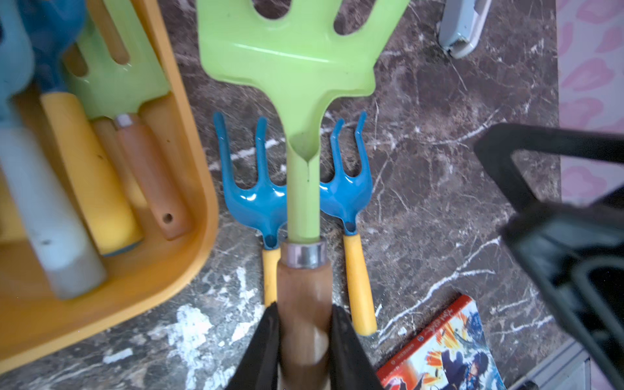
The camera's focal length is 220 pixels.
Q: Is pixel (361, 148) more distant from the camera than 0.13 m? Write 1 for yes and 0 for no.
A: 1
Q: closer to camera: pixel (495, 79) or pixel (412, 21)?
A: pixel (412, 21)
Q: What's the extra depth of pixel (402, 226) beyond pixel (253, 256) in m? Round it. Just the number.
A: 0.07
